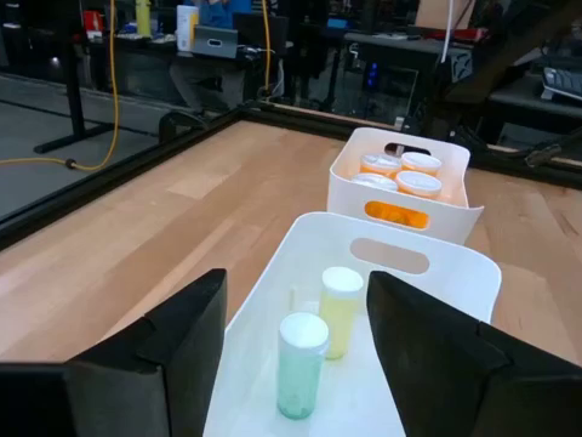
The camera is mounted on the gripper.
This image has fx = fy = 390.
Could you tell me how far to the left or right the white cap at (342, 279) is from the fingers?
1.6 in to the right.
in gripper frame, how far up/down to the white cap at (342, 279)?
2.6 in down.
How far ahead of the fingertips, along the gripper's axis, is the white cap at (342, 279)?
5.1 in.
